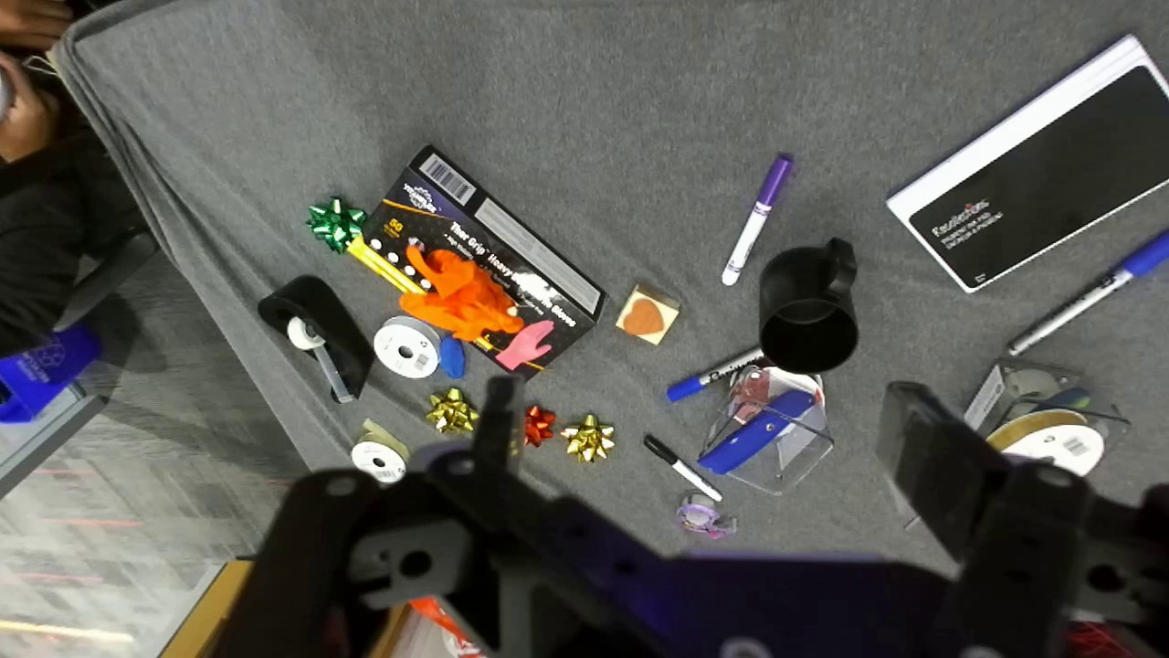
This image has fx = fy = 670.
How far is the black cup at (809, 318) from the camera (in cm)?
63.3
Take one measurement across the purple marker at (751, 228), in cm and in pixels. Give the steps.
Actual span ≈ 14.4 cm
Opposite edges: (724, 284), (787, 155)
Span in the image = √((787 − 724)² + (284 − 155)²) = 144 px
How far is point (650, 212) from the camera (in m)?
0.674
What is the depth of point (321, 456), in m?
1.048
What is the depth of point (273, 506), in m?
2.650
